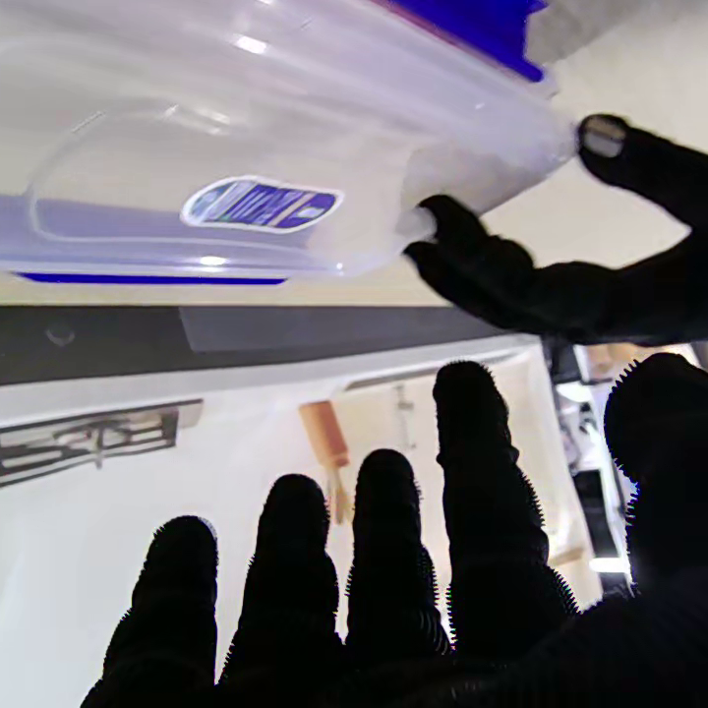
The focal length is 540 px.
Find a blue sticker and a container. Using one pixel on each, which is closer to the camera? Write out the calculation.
Blue sticker: pixel (243, 203), depth: about 17.0 cm
Container: pixel (90, 139), depth: about 12.2 cm
Comparison: 12.2 < 17.0
Closer: container
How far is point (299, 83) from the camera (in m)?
0.122
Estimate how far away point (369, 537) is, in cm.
12.4
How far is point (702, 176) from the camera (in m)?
0.184
